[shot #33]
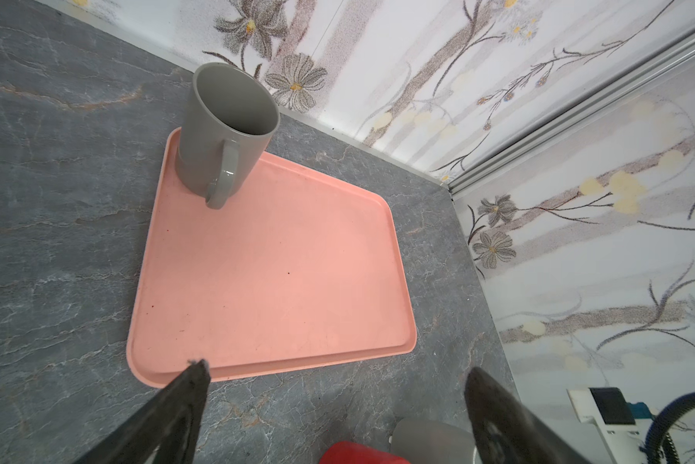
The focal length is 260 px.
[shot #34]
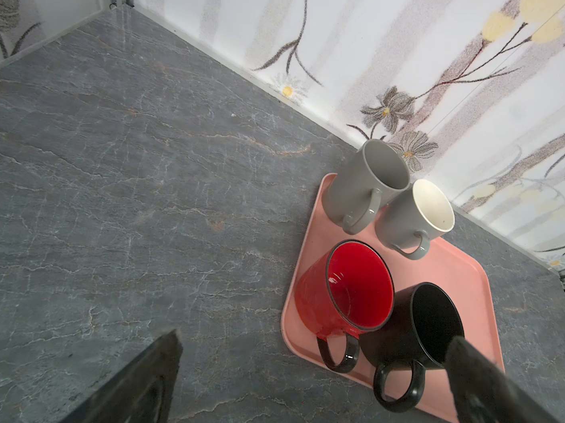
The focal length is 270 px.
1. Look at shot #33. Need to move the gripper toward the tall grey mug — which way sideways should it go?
Left.
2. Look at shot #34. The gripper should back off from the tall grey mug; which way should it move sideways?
Left.
